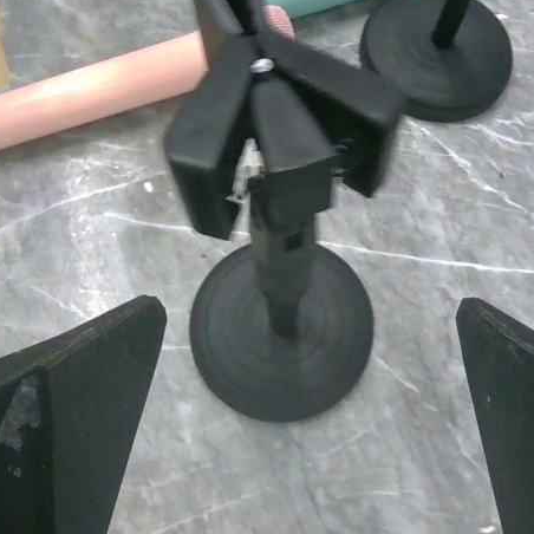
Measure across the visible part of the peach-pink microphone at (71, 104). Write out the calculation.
Physical size ≈ 3.1 cm
Edge pixels: (62, 75), (78, 124)
Size in pixels = √((78 - 62)² + (124 - 75)²) = 52 px
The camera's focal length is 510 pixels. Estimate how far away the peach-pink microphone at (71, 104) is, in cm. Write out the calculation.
Distance = focal length × physical size / size in pixels = 510 × 3.1 / 52 = 30.4 cm
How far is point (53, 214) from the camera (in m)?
0.325
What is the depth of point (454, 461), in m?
0.295
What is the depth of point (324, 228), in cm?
33.6
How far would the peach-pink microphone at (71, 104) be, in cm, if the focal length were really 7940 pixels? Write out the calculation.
Distance = focal length × physical size / size in pixels = 7940 × 3.1 / 52 = 473.3 cm
